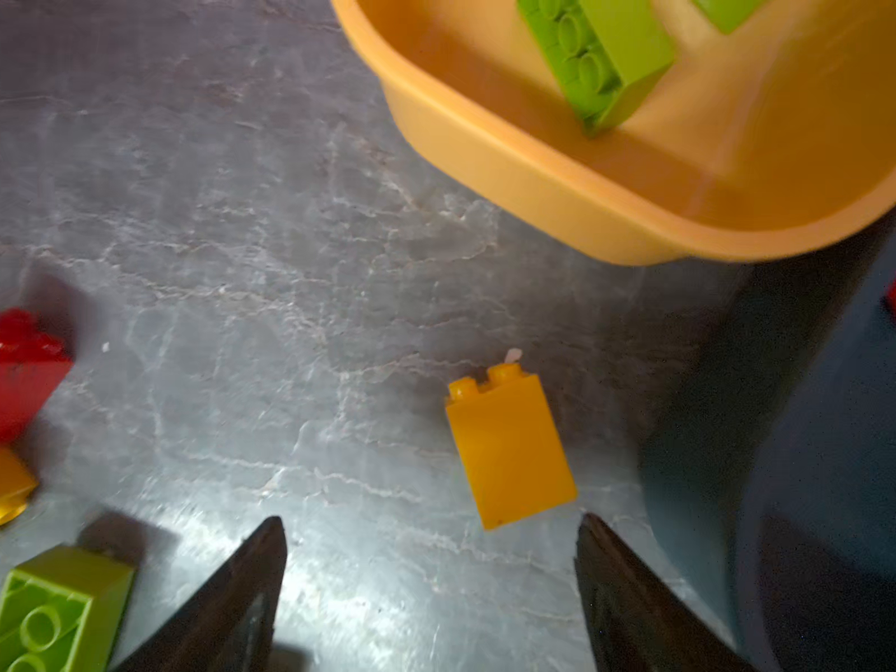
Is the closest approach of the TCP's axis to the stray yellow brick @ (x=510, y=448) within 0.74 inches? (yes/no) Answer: no
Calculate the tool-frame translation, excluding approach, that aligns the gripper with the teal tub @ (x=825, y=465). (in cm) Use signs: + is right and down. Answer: [15.5, 2.2]
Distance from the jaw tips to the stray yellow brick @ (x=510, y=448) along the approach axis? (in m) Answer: 0.030
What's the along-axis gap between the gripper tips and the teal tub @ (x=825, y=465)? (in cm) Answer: 4.3
